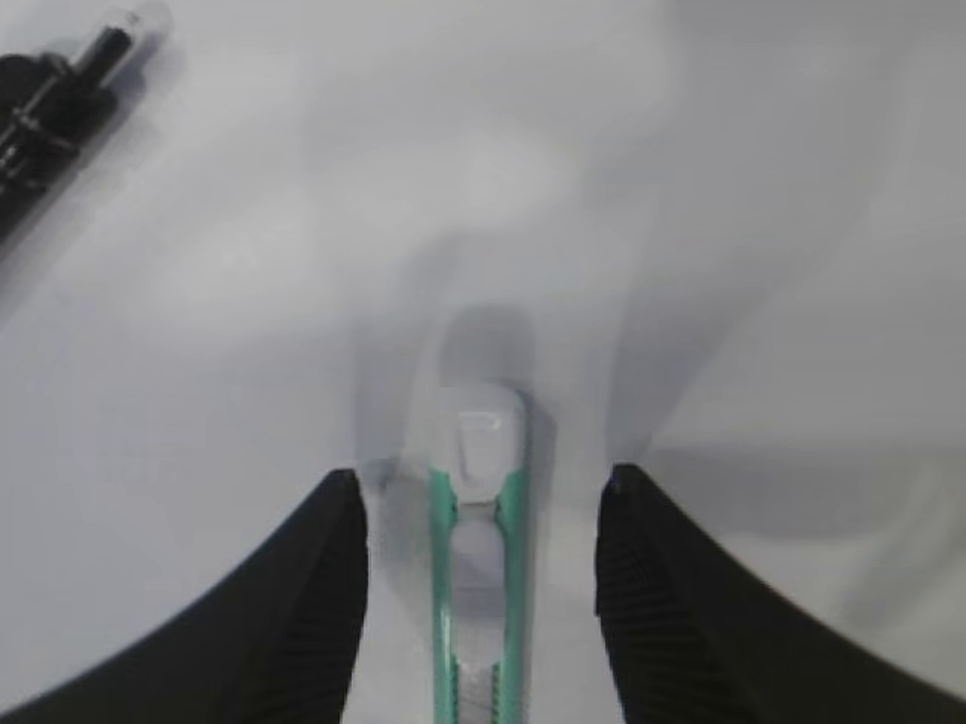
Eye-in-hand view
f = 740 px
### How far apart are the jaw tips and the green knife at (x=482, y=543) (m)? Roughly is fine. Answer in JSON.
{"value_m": 0.01}

